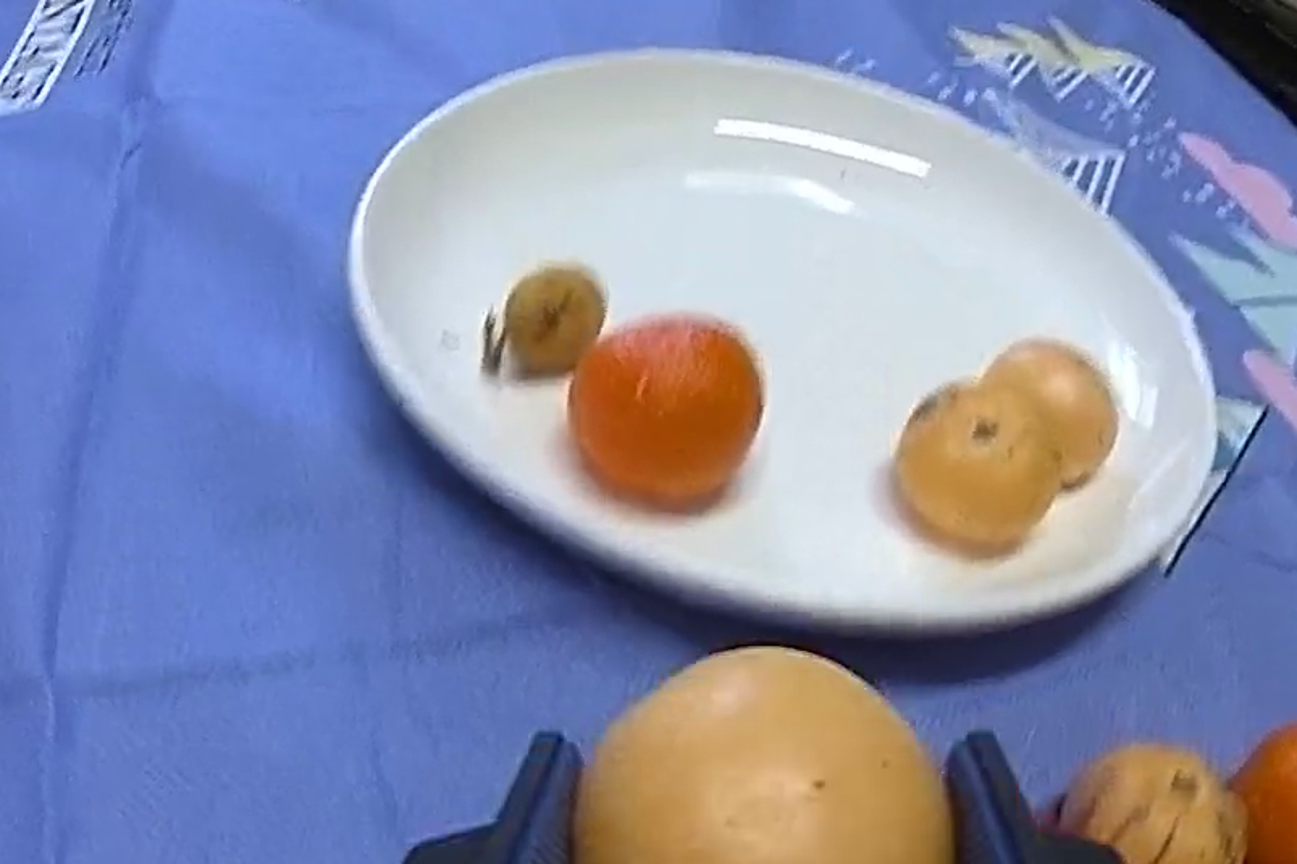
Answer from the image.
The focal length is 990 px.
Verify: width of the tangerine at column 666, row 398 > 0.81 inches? Yes
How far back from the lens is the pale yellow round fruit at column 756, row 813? About 3.9 inches
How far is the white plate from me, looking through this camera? About 13.5 inches
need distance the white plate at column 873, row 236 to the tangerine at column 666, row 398 About 6.2 inches
